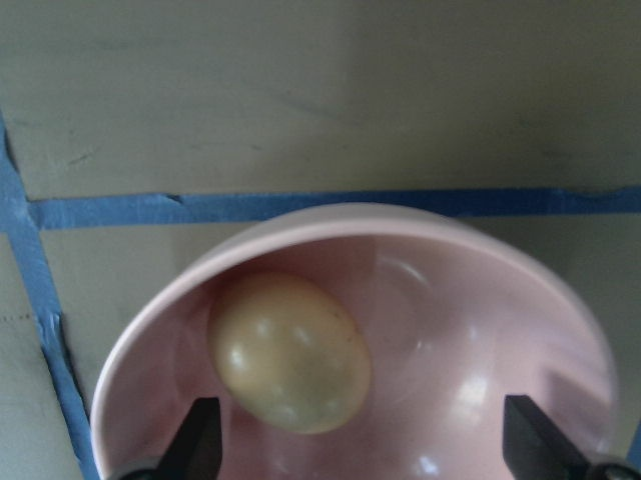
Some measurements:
Is the surface at <473, 331> nearer than 3in to the camera or not?

No.

As seen in the photo, which lies farther from the camera: the surface at <200, 100> or the surface at <398, 288>?

The surface at <398, 288>.

Let me know the depth of the surface at <203, 92>. Use inches. A rough figure will do.

5in.

From where this photo was taken, how far away is the surface at <168, 276> in inches? A rough figure will do.

6in.

camera to the surface at <257, 450> distance pls
Use inches. A rough figure will do.

6in.

